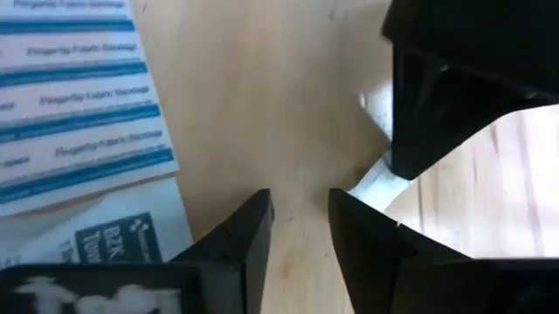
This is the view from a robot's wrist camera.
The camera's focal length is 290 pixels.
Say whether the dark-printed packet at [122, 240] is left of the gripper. Yes.
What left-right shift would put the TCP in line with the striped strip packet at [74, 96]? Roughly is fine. Left 7 centimetres.
